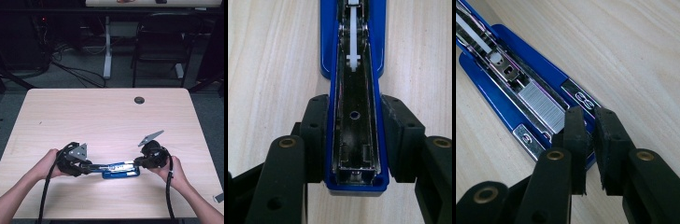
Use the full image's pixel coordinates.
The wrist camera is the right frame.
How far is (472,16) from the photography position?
141 millimetres

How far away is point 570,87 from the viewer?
5.20 inches

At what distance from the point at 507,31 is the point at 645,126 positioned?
0.423ft

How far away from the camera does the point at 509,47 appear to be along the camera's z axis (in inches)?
6.10

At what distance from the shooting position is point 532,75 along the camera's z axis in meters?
0.141

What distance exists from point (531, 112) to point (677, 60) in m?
0.112

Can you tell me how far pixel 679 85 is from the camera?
0.141 m

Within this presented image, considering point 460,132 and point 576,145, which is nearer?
point 576,145

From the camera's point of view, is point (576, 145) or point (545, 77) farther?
point (545, 77)

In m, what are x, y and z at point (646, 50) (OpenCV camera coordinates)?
(0.060, -0.047, 0.152)

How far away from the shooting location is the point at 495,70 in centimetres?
14.1

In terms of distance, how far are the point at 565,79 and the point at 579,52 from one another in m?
0.033

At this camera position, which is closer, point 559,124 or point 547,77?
point 559,124

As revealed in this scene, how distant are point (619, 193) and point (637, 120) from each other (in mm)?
70

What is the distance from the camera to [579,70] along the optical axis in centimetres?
15.6

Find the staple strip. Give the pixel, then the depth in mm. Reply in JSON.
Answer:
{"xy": [542, 105], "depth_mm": 130}

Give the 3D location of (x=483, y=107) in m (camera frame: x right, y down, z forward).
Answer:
(-0.066, -0.003, 0.160)

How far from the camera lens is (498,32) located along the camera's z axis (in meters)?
0.163
